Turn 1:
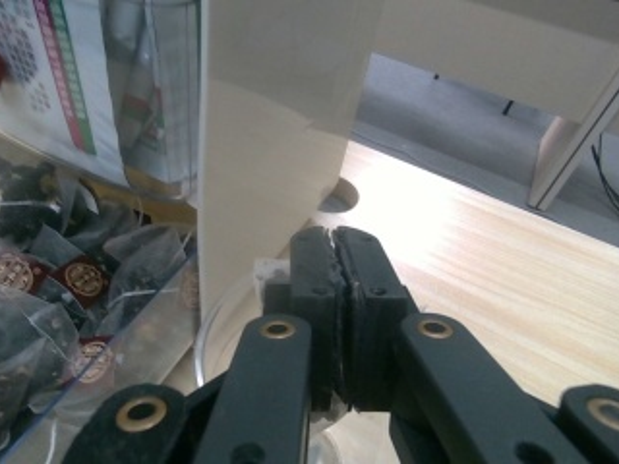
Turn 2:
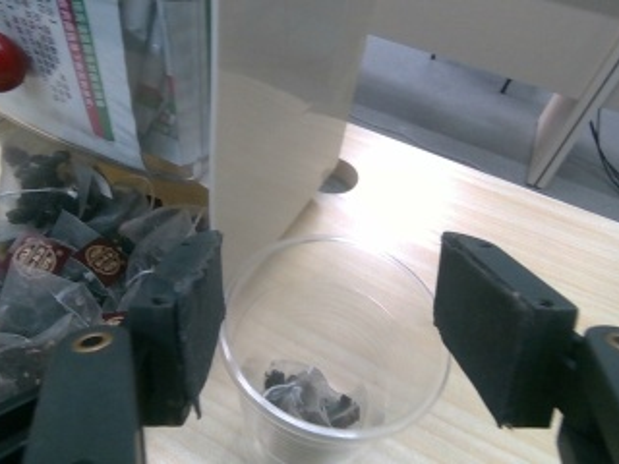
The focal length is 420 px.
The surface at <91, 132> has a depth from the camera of 13.7cm.
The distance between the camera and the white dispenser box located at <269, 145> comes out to 17.4cm.
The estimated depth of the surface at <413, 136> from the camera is 170.2cm.
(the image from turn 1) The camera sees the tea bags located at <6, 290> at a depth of 15.0cm.
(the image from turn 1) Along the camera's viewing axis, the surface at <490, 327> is 25.6cm out.
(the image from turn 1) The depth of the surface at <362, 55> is 22.2cm.
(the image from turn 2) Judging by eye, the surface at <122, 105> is 12.4cm from the camera.
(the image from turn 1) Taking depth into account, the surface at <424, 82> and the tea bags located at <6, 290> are 228.9cm apart.
